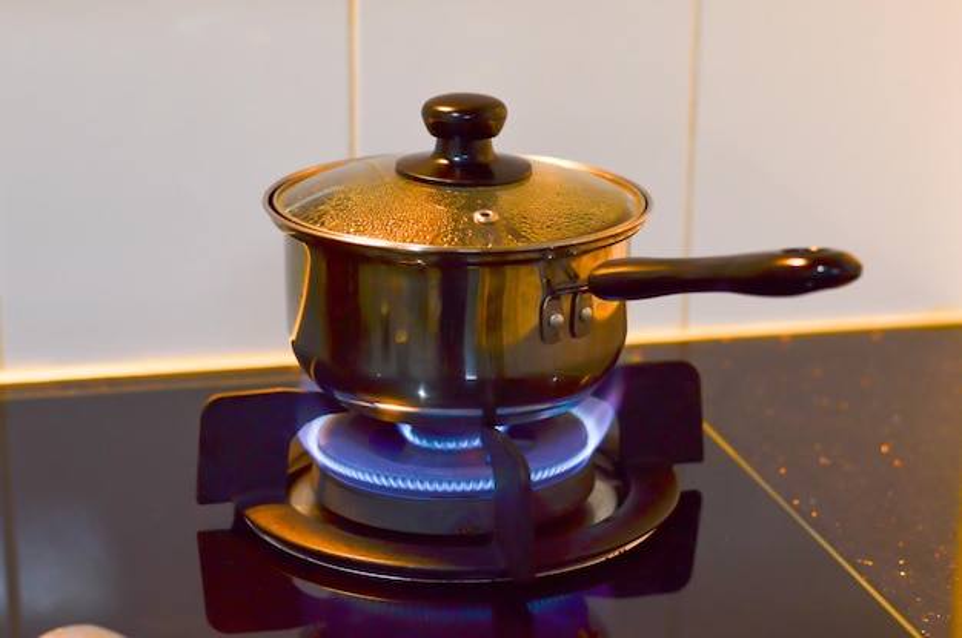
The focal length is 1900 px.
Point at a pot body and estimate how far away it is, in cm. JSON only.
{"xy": [449, 331], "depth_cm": 87.7}
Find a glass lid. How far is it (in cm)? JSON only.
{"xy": [460, 192], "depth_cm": 90.9}
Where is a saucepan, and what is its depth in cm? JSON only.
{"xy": [481, 274], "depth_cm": 86.6}
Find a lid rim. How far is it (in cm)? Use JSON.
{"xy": [460, 252], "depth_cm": 85.6}
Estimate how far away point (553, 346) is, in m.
0.889
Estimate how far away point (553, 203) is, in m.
0.915
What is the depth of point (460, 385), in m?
0.883
